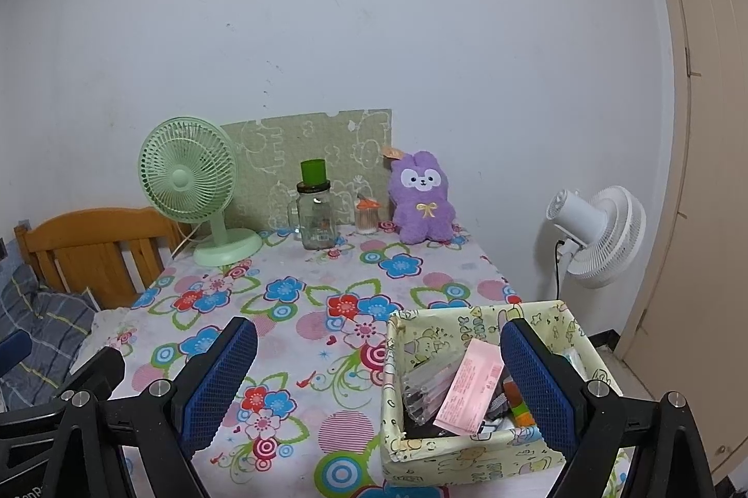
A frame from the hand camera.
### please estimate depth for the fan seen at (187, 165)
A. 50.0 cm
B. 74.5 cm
A

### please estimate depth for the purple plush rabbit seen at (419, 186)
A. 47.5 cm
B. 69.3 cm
B

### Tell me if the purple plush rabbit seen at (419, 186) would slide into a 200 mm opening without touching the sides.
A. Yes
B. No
A

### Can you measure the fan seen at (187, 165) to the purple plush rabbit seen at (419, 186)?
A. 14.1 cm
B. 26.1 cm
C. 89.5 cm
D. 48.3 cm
D

